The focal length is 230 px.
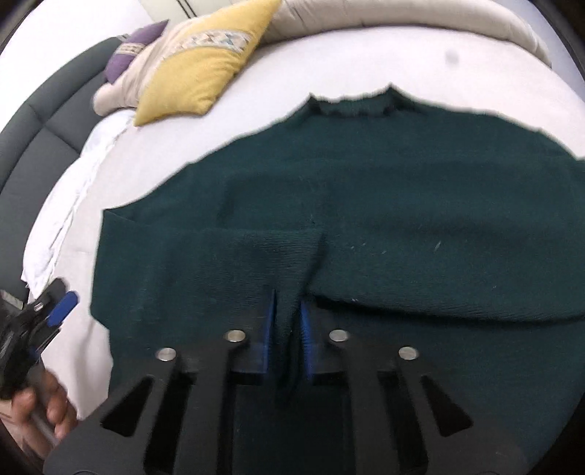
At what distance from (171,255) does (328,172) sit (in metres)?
0.15

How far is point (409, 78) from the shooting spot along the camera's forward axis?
0.639 feet

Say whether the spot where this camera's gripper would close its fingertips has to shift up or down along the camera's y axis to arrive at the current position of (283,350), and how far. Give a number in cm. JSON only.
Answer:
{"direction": "down", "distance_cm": 2.5}

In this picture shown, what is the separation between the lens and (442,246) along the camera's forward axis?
103 mm

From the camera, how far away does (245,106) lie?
0.28 m

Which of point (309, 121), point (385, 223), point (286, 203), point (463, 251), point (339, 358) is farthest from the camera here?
point (309, 121)

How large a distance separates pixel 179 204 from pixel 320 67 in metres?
0.29

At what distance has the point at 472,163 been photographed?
117 millimetres

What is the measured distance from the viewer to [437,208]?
0.11 meters

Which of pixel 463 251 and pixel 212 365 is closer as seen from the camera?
pixel 212 365

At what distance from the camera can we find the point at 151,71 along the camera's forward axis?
0.61 m

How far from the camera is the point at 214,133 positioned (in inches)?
10.67

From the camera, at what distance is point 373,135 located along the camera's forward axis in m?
0.17

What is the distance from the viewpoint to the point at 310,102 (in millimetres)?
212

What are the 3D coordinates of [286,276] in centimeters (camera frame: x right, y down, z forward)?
(0.1, 2.4, 12.6)

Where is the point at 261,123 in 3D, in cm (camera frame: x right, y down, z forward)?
(-2.8, -13.0, 23.8)

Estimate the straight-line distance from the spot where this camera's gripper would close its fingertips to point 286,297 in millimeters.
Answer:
10

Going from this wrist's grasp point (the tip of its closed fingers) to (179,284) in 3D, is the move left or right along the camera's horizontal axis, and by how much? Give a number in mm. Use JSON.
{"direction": "left", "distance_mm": 86}

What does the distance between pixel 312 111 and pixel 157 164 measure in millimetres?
248

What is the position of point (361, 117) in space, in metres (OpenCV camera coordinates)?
(0.075, -0.115, 0.190)

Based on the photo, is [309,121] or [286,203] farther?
[309,121]

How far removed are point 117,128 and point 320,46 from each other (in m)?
0.89

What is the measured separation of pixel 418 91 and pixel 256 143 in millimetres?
193

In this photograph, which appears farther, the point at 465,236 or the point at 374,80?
the point at 374,80

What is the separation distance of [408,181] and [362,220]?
47 mm

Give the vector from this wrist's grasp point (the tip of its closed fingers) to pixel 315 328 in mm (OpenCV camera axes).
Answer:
(11, 1, -45)

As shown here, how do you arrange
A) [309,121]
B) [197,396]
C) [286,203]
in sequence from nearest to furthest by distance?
[197,396] → [286,203] → [309,121]
